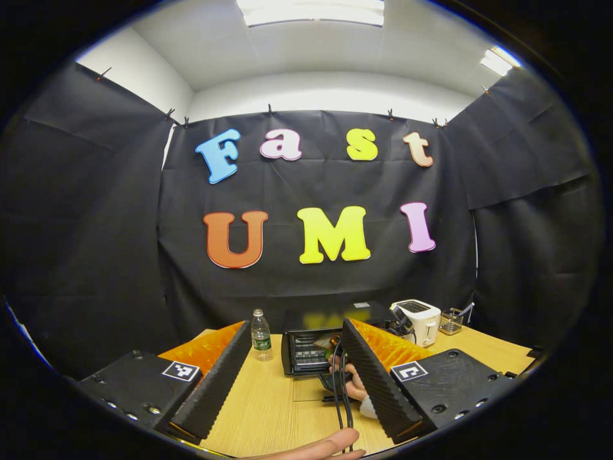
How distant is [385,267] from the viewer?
89.2cm

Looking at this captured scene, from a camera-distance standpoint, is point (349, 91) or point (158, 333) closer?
point (158, 333)

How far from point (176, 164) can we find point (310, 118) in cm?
82.4

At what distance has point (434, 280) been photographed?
90.1 centimetres

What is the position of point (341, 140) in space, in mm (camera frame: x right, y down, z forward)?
(199, -574, 1038)

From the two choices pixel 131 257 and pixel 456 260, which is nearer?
pixel 131 257

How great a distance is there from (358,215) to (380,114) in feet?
2.830

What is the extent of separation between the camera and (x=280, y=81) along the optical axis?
3.933 feet

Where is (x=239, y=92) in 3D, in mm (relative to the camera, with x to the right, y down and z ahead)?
(-488, -1185, 1142)

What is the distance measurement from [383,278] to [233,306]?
0.709 m

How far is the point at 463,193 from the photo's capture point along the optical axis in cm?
94.8

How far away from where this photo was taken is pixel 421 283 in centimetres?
89.3

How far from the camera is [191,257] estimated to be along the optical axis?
842 mm

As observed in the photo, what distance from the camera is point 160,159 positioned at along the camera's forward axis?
80.6cm

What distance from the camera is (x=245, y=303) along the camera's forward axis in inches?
32.80

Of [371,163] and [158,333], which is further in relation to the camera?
[371,163]

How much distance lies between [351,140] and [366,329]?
116.1 centimetres
